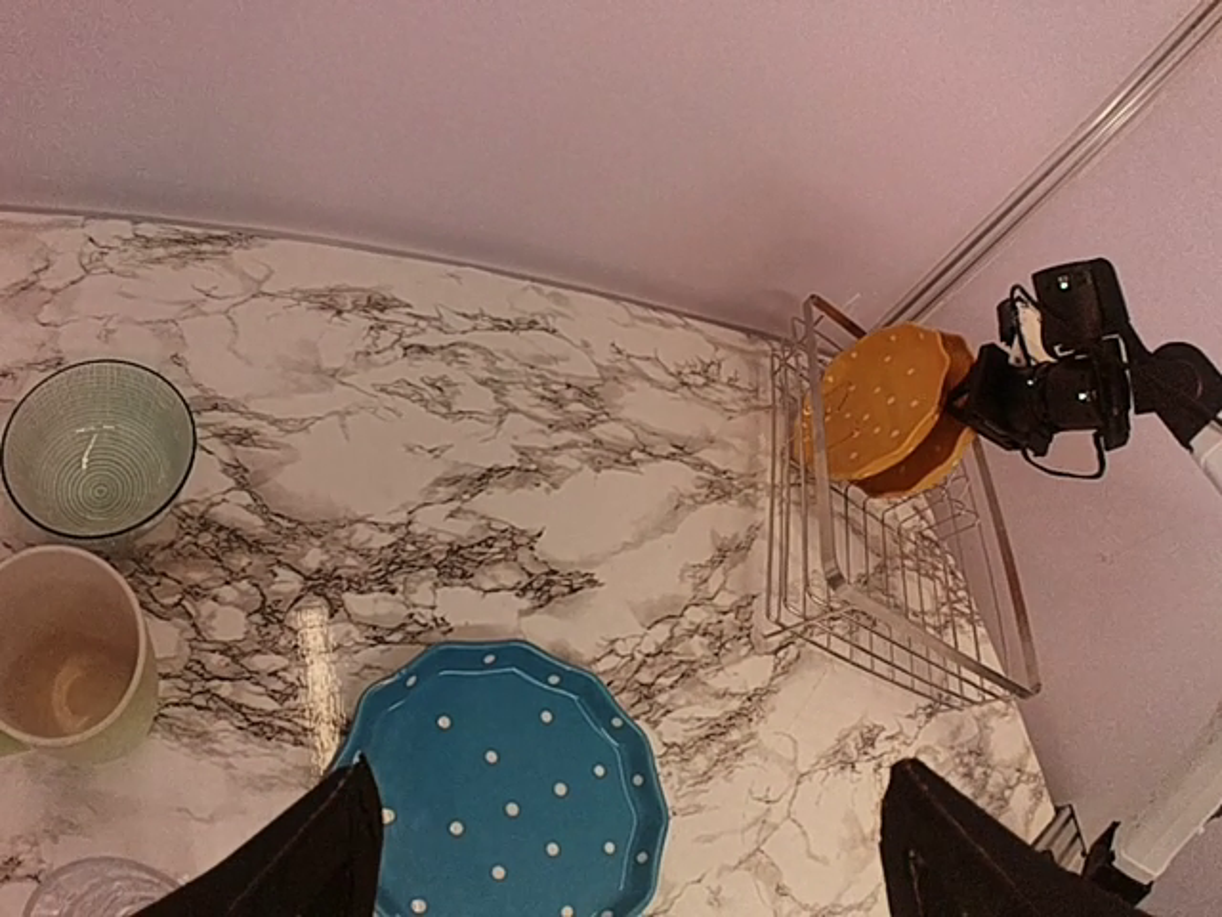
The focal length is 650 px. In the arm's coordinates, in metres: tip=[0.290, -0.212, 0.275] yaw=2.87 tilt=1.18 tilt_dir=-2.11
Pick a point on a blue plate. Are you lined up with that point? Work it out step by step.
Blue plate: at (516, 772)
Where the gripper would land if lowered straight down: (357, 856)
Gap right in the image ≈ 0.083 m
Gap up in the image ≈ 0.060 m
Image right, in the arm's axes = (cos(yaw), sin(yaw)) = (cos(2.87), sin(2.87)) = (-0.963, 0.268)
Image up, in the arm's axes = (-sin(yaw), cos(yaw)) = (-0.268, -0.963)
Move = gap right × image right + gap up × image up = 0.083 × (-0.963, 0.268) + 0.060 × (-0.268, -0.963) = (-0.096, -0.036) m
Goal = tip + move = (0.290, -0.212) + (-0.096, -0.036) = (0.194, -0.248) m
Length of the move = √((-0.096)² + (-0.036)²) = 0.103 m
Lined up (within 0.02 m)? 0.103 ≥ 0.02, so no
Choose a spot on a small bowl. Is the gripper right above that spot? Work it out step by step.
Small bowl: at (100, 440)
Where the gripper would land if lowered straight down: (357, 856)
Gap right in the image ≈ -0.207 m
Gap up in the image ≈ 0.185 m
Image right, in the arm's axes = (cos(yaw), sin(yaw)) = (cos(2.87), sin(2.87)) = (-0.963, 0.268)
Image up, in the arm's axes = (-sin(yaw), cos(yaw)) = (-0.268, -0.963)
Move = gap right × image right + gap up × image up = -0.207 × (-0.963, 0.268) + 0.185 × (-0.268, -0.963) = (0.150, -0.234) m
Goal = tip + move = (0.290, -0.212) + (0.150, -0.234) = (0.440, -0.446) m
Length of the move = √(0.150² + (-0.234)²) = 0.278 m
Lined up (within 0.02 m)? 0.278 ≥ 0.02, so no
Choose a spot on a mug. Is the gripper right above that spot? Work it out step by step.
Mug: at (79, 667)
Where the gripper would land if lowered straight down: (357, 856)
Gap right in the image ≈ -0.166 m
Gap up in the image ≈ 0.056 m
Image right, in the arm's axes = (cos(yaw), sin(yaw)) = (cos(2.87), sin(2.87)) = (-0.963, 0.268)
Image up, in the arm's axes = (-sin(yaw), cos(yaw)) = (-0.268, -0.963)
Move = gap right × image right + gap up × image up = -0.166 × (-0.963, 0.268) + 0.056 × (-0.268, -0.963) = (0.145, -0.098) m
Goal = tip + move = (0.290, -0.212) + (0.145, -0.098) = (0.435, -0.310) m
Length of the move = √(0.145² + (-0.098)²) = 0.175 m
Lined up (within 0.02 m)? 0.175 ≥ 0.02, so no
